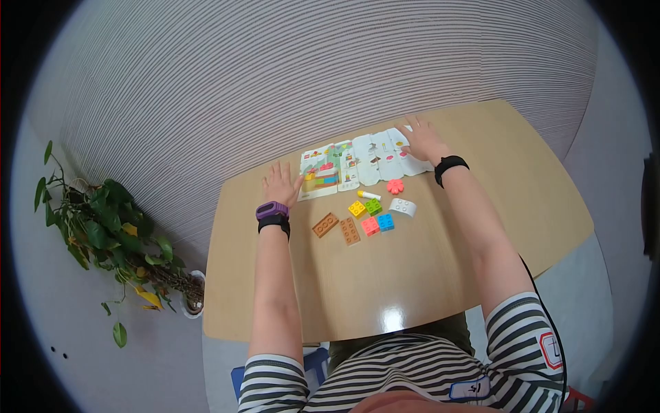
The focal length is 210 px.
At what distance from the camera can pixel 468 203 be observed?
0.260 m

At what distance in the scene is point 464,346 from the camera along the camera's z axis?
35.6 centimetres

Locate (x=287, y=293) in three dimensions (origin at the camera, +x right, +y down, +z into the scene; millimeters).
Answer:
(-71, 131, 299)

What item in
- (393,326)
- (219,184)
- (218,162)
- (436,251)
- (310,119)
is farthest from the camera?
(219,184)

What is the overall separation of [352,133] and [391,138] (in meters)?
0.133

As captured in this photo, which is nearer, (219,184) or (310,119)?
(310,119)

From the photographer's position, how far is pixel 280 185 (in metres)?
0.469

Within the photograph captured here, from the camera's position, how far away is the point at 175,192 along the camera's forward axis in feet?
2.532

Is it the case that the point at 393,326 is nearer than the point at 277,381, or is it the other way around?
the point at 277,381

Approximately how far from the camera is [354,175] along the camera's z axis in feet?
1.875

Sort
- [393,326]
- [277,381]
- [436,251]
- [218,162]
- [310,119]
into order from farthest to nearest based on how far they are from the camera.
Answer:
[218,162], [310,119], [436,251], [393,326], [277,381]

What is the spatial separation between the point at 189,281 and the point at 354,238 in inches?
50.26

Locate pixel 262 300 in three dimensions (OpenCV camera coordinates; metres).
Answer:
(-0.102, 0.133, 0.271)

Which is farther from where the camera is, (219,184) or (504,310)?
(219,184)

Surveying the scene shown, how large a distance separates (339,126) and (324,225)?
1.120ft

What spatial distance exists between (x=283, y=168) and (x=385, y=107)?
1.244ft

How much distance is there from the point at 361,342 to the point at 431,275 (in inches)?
9.99

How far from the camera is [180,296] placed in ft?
3.508

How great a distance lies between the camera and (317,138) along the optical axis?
676 mm

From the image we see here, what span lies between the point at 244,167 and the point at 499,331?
0.841 m

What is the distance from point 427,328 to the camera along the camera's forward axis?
1.338 ft

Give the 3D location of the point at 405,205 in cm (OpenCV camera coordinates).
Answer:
(16.0, -0.4, 45.4)

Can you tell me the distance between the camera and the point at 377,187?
1.720 ft
